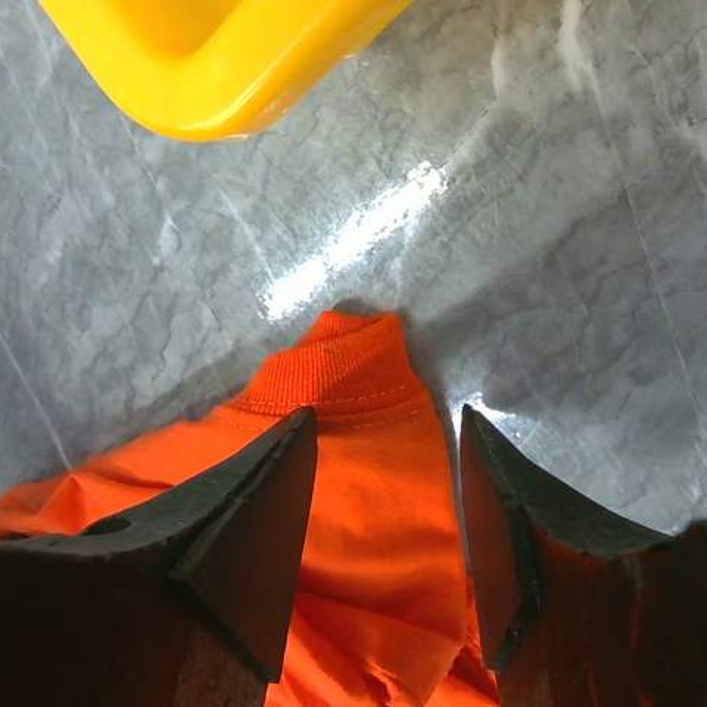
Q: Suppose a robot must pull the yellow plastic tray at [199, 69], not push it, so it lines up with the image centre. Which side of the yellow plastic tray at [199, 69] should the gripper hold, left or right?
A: right
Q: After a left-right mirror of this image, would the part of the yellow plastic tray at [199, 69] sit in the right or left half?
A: right
